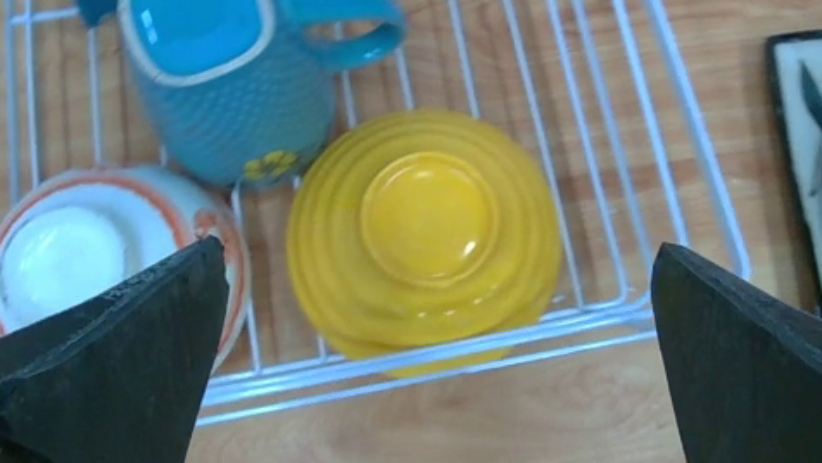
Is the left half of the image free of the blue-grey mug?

no

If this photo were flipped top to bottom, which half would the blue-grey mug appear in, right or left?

left

